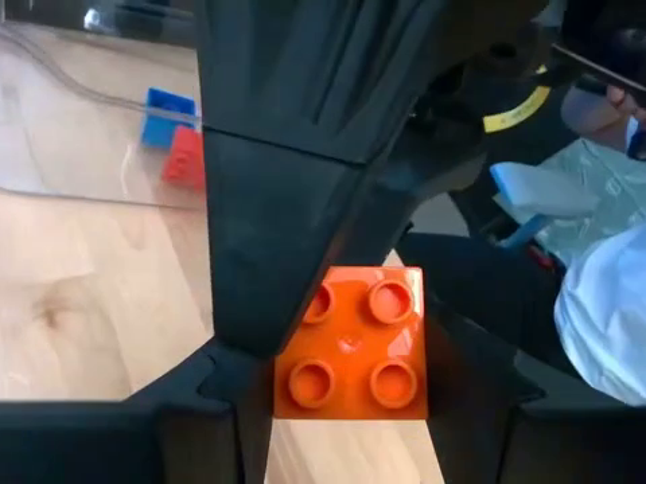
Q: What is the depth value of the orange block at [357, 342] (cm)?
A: It's 9.2 centimeters away.
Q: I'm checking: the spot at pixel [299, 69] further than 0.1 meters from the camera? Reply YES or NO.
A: NO
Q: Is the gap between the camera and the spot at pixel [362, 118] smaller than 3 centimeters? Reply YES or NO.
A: NO
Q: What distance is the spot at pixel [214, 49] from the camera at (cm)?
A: It's roughly 7.3 centimeters from the lens.
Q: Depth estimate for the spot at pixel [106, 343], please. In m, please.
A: I'd say 0.215 meters.
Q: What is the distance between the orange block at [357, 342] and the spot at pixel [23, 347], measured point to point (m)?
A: I'd say 0.181 meters.
